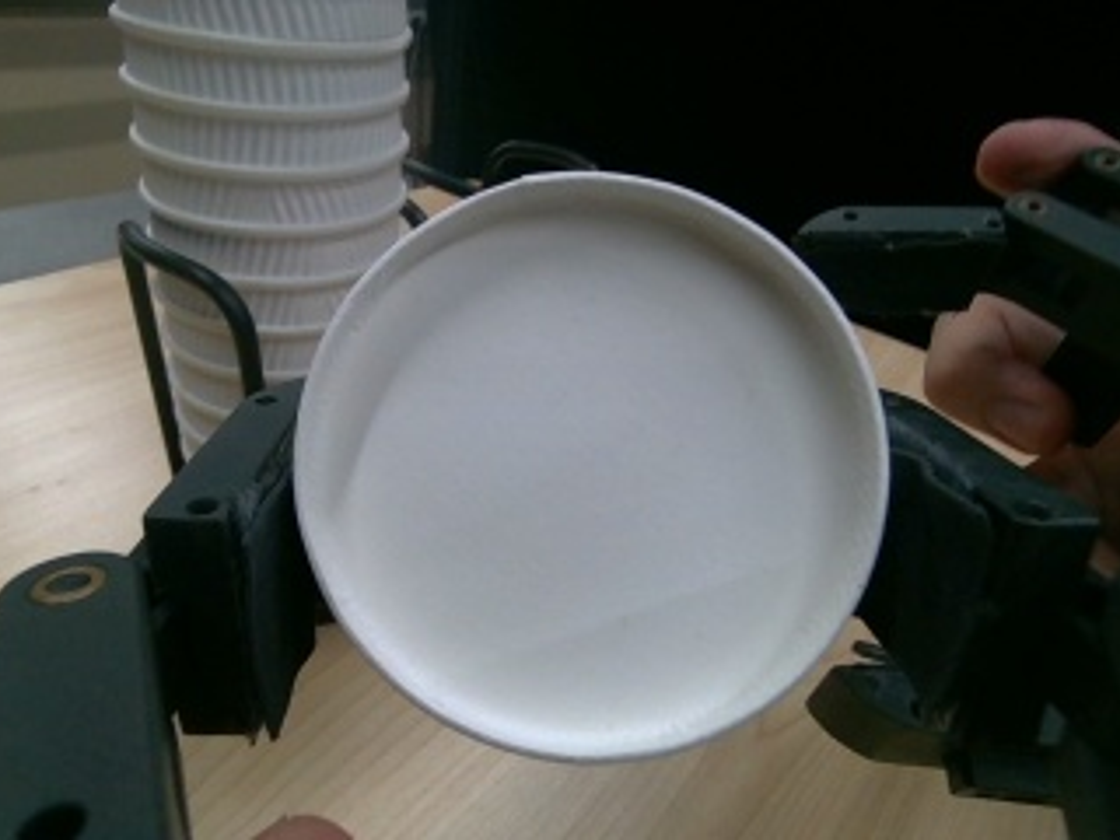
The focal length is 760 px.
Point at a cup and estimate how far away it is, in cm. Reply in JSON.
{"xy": [593, 460], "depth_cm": 7.9}
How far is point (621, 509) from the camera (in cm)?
7.8
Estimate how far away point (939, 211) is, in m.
0.16
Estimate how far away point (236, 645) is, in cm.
7.3
